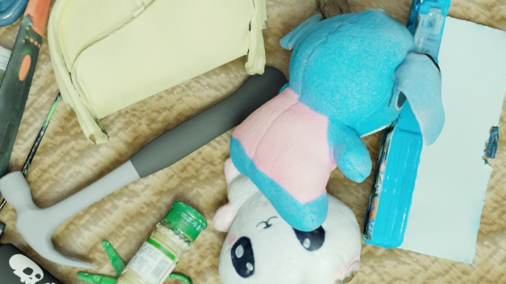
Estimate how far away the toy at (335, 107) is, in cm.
65.6
